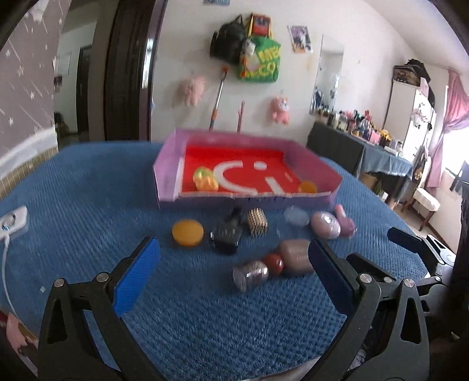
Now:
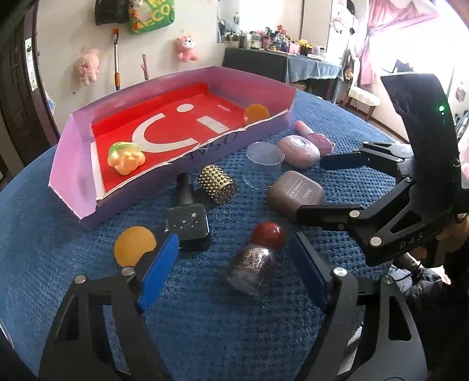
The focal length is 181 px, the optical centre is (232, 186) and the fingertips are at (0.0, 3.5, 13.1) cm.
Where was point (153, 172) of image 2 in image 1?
[219, 198]
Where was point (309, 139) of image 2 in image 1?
[337, 219]
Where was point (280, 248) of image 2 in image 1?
[274, 276]
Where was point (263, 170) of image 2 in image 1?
[292, 228]
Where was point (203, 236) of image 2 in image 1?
[232, 244]
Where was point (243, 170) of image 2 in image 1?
[279, 223]
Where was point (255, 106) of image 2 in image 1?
[309, 182]
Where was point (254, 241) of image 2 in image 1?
[261, 260]
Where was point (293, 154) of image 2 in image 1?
[318, 224]
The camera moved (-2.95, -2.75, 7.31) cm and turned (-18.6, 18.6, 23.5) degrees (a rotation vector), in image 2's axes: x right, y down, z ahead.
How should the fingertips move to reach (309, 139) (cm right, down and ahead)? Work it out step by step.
In image 1: (337, 219)
Lens distortion: too large to triangulate
Depth by eye ≈ 22.5 cm
Right of the camera ≈ 10.4 cm
Down from the camera ≈ -6.4 cm
Offset = (right, down, depth) - fingertips = (10.4, -6.4, 22.5) - (0.0, 3.5, 13.1) = (10.4, -9.9, 9.4) cm
Between the fingers? no
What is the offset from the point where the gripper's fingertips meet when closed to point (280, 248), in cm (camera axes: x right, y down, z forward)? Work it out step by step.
In image 1: (274, 276)
Lens distortion: too large to triangulate
Depth by eye ≈ 12.9 cm
Right of the camera ≈ 3.7 cm
Down from the camera ≈ 4.7 cm
Offset = (right, down, depth) - fingertips = (3.7, 4.7, 12.9) - (0.0, 3.5, 13.1) = (3.7, 1.2, -0.2) cm
Between the fingers? maybe
